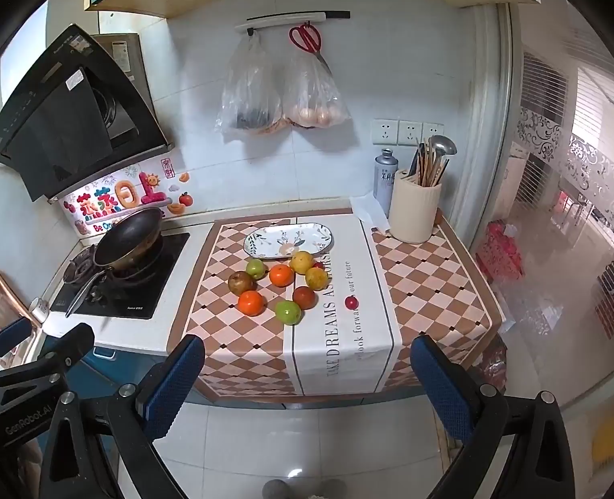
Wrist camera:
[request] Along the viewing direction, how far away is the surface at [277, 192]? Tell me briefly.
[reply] Depth: 897 mm.
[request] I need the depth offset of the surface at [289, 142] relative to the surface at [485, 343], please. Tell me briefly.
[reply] 232 mm.
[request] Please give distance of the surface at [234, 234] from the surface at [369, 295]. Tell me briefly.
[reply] Straight line: 519 mm.
